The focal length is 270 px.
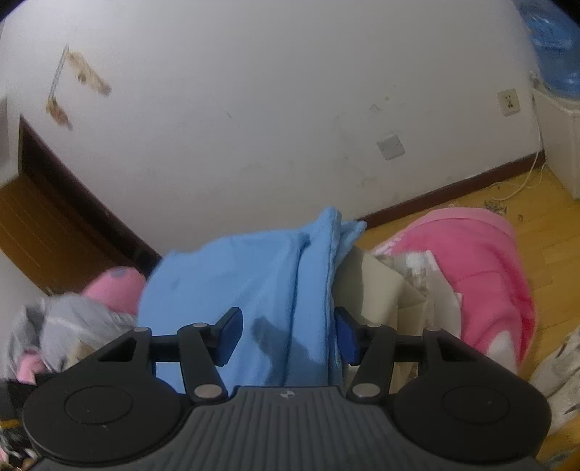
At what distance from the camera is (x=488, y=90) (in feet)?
2.027

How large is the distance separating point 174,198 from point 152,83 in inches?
27.54

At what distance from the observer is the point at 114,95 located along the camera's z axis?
93.2 centimetres

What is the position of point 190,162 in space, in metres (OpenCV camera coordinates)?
(-0.468, -0.409, 1.203)

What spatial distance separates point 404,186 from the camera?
1056 millimetres

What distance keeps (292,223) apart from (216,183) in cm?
43.6

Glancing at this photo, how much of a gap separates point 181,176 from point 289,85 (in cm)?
75.5

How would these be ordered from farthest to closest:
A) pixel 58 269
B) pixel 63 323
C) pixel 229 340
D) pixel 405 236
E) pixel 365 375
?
1. pixel 58 269
2. pixel 63 323
3. pixel 405 236
4. pixel 229 340
5. pixel 365 375

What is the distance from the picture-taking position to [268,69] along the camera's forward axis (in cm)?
79.4

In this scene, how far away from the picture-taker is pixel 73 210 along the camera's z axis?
171.4 centimetres

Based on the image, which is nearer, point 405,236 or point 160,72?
point 405,236

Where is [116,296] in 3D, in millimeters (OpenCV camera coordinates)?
(-420, 123, 556)

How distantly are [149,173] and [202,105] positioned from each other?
22.48 inches

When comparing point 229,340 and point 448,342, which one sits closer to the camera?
point 448,342

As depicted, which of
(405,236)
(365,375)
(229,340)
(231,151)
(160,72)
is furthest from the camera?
(231,151)

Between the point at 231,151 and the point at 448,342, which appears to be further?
the point at 231,151

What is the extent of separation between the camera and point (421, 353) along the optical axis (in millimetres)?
78

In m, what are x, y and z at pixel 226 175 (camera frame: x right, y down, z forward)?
(-0.290, -0.337, 1.231)

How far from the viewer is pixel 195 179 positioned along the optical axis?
1286mm

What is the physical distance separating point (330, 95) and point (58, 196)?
6.888 ft

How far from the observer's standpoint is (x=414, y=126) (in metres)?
0.835

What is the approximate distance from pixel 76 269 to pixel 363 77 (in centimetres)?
250.4

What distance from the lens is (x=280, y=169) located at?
3.741ft
